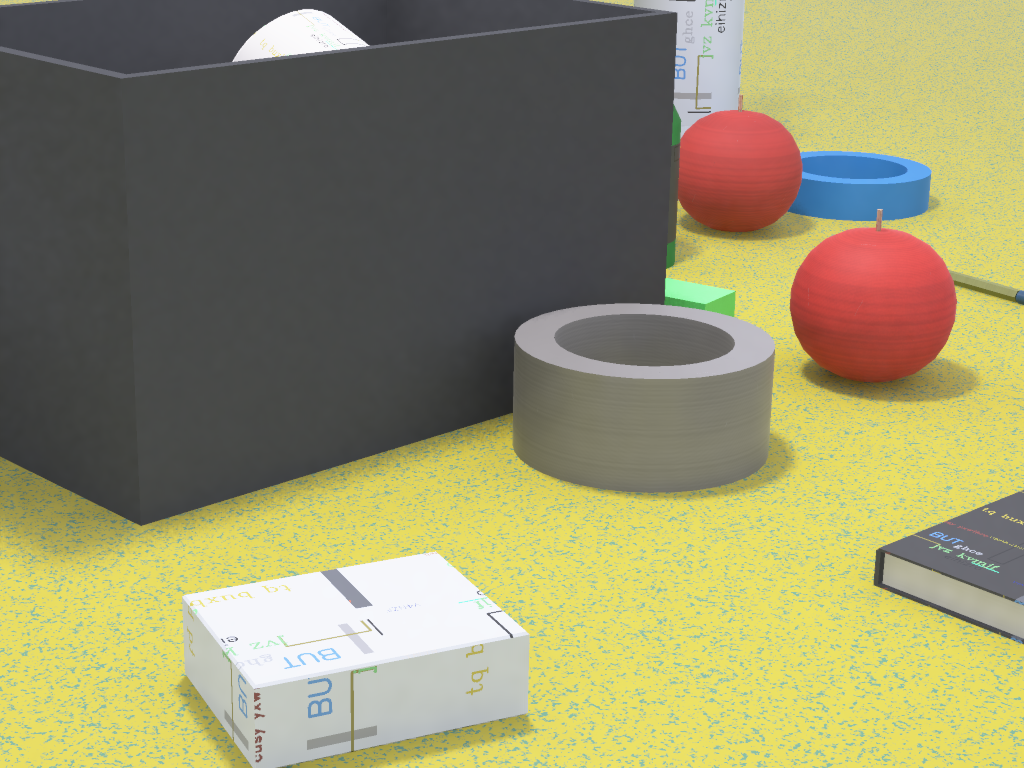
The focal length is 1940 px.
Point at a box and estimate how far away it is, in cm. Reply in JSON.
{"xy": [353, 658], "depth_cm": 56.9}
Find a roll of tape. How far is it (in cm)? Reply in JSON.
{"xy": [861, 194], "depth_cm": 123.5}
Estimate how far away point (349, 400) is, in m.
0.797
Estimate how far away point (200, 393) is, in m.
0.741
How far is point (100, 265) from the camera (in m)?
0.718
